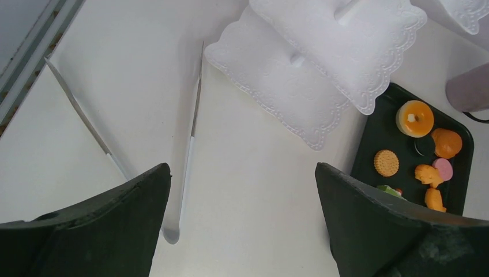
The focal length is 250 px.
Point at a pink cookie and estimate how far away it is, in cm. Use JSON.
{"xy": [442, 164], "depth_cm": 48.2}
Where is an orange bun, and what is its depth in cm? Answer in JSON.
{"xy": [447, 138], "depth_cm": 48.0}
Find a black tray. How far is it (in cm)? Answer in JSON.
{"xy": [382, 137], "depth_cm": 46.7}
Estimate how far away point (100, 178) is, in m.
0.334
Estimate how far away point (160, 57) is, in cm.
38.3
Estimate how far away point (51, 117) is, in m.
0.331
